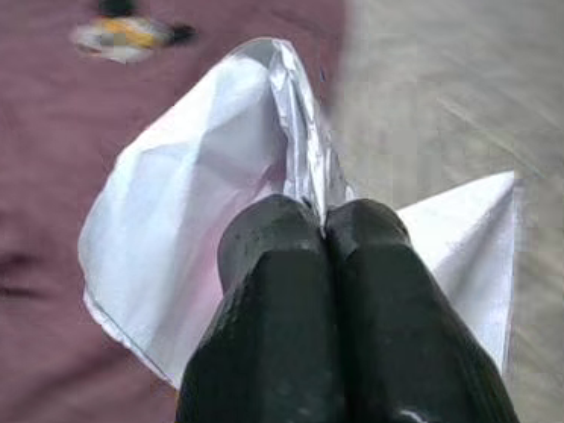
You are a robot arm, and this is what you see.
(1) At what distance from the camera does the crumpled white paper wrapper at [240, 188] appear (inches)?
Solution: around 4.4in
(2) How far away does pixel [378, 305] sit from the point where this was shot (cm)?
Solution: around 6.8cm
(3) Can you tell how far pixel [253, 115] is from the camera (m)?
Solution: around 0.110m
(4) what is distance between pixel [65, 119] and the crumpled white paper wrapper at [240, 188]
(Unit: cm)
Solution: around 50.5cm
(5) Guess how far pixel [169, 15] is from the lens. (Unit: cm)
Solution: around 72.8cm
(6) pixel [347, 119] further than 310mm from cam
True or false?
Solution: true
